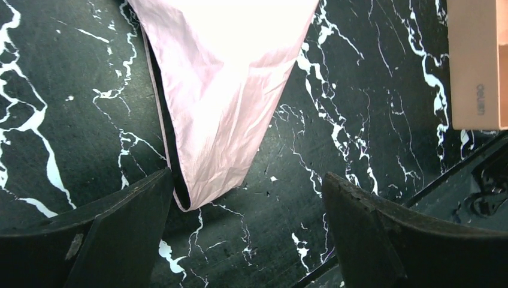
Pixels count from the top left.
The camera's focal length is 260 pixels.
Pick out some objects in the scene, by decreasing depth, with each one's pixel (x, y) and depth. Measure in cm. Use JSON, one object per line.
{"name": "beige plastic box", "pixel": [478, 29], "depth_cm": 25.6}
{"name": "pink striped cloth", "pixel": [225, 66], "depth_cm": 13.3}

